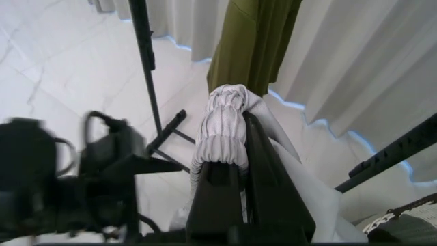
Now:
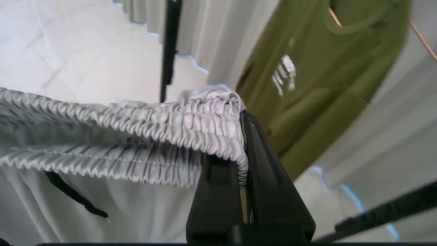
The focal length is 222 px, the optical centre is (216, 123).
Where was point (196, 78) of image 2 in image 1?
[181, 58]
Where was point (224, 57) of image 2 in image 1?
[205, 28]
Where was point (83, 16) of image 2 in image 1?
[48, 17]
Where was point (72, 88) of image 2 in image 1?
[59, 96]
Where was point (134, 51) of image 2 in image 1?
[112, 43]
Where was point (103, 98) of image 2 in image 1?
[93, 100]
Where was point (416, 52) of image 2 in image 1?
out of view
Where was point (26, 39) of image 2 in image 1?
out of view
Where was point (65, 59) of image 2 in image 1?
[43, 67]
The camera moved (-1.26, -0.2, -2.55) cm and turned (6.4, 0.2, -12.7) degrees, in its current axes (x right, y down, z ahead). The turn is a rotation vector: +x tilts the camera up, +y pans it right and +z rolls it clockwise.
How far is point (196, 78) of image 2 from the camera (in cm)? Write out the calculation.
Same point in image 1: (181, 58)
Lens distortion: small
Without the rotation = (181, 58) rotated by (-6.4, -0.2, 12.7) degrees = (193, 78)
Shift in x = 193 − 196 = -3 px, too small to triangulate
Depth by eye ≈ 154.3 cm
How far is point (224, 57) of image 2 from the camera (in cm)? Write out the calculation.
Same point in image 1: (205, 28)
Lens distortion: small
Without the rotation = (205, 28) rotated by (-6.4, -0.2, 12.7) degrees = (222, 56)
Shift in x = 222 − 224 = -2 px, too small to triangulate
Depth by eye ≈ 138.4 cm
